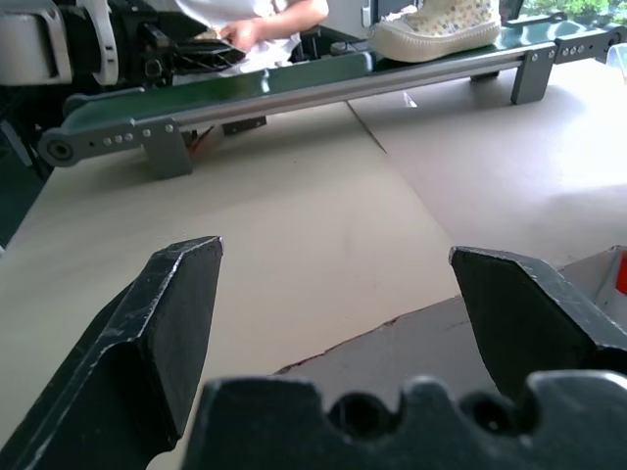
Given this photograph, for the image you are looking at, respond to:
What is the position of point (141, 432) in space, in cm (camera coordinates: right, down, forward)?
(-2.8, 3.3, 6.4)

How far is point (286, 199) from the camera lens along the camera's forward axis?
1.219 ft

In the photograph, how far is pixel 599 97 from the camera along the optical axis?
481mm

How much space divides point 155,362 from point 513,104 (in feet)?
1.804

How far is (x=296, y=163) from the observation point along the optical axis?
42.6 centimetres

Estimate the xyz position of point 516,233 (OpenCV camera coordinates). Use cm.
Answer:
(16.5, -0.1, 30.4)

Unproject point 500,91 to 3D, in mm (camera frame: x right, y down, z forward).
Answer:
(261, -195, 522)

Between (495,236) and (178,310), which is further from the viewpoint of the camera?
(495,236)

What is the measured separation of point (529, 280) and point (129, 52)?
392mm

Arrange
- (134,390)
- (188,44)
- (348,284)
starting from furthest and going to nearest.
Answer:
(188,44), (348,284), (134,390)

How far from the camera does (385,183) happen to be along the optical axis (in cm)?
38.2

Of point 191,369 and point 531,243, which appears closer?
point 191,369

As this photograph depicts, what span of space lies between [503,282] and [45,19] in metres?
0.372

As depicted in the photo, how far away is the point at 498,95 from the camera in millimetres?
515

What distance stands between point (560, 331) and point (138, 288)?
72mm

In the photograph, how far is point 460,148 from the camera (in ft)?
1.384

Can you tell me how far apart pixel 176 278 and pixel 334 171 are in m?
0.347

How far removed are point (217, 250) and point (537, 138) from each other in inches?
17.09

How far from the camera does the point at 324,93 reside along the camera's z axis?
385mm

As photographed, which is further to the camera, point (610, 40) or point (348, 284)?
point (610, 40)

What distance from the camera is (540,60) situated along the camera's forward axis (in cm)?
45.6

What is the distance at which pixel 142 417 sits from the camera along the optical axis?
0.063 metres

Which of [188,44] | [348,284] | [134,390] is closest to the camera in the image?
[134,390]
